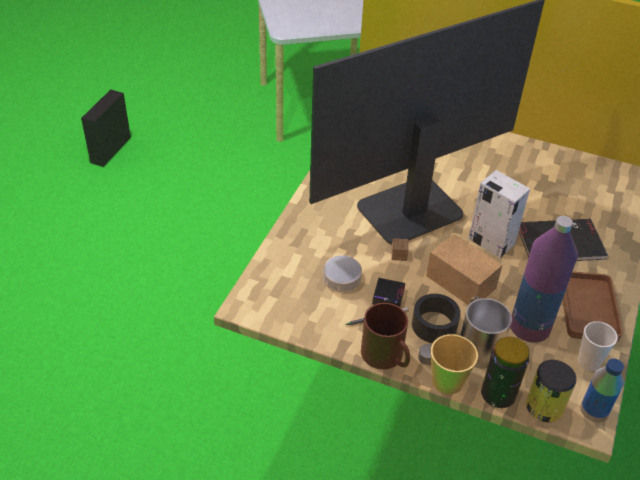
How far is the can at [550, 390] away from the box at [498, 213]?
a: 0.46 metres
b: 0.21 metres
a
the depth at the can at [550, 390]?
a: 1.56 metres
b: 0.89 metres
a
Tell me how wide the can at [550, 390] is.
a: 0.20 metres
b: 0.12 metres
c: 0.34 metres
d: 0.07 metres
d
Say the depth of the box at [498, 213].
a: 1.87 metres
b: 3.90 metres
a
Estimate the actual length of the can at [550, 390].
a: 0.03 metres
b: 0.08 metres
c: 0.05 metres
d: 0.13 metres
d
